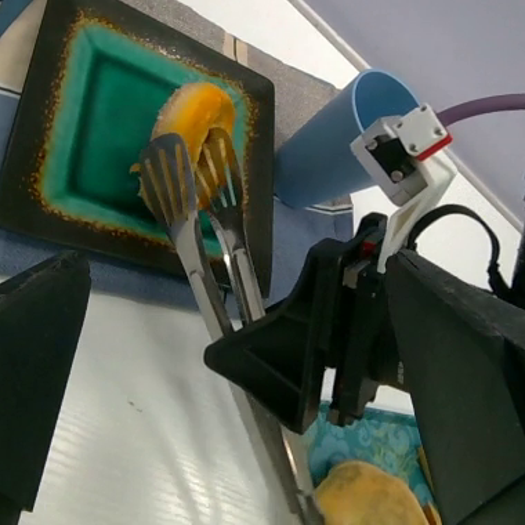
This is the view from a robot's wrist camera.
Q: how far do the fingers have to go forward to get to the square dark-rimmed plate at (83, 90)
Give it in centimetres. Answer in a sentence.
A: Measured along the approach axis, the fingertips are short of the square dark-rimmed plate at (83, 90) by 21.7 centimetres.
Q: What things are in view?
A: In view are a square plate with a yellow-orange piece of food, metal fork-like tongs, a blue cup, a blue and grey cloth, black gripper parts, a small camera-like device with a purple cable, and a yellowish object on a teal patterned surface.
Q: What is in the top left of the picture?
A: It is a square plate with a green center and a dark rim, holding a yellow-orange piece of food.
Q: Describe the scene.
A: A pair of metal fork-ended utensils reaches over a square green plate with a dark rim, touching a yellow-orange piece of food. The plate sits on a blue and grey cloth beside a blue cup, on a shiny pale surface. Black robotic gripper parts frame the view, and a yellowish object rests on something teal and patterned near the bottom.
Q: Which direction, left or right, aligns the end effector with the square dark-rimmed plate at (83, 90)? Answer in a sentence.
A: To line up with the square dark-rimmed plate at (83, 90), the gripper must shift left.
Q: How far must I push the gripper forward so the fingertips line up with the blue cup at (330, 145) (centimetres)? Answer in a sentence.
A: The approach depth from the fingertips to the blue cup at (330, 145) is about 21.1 centimetres.
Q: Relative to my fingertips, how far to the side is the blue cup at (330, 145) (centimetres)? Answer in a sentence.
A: The sideways correction needed to align the end effector with the blue cup at (330, 145) is 6.2 centimetres right.
